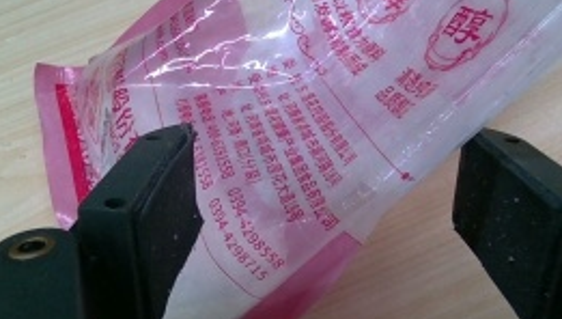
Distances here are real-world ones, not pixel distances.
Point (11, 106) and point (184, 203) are 0.176 m apart.
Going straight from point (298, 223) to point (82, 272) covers 0.040 m.
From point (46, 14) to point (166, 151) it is 0.221 m.
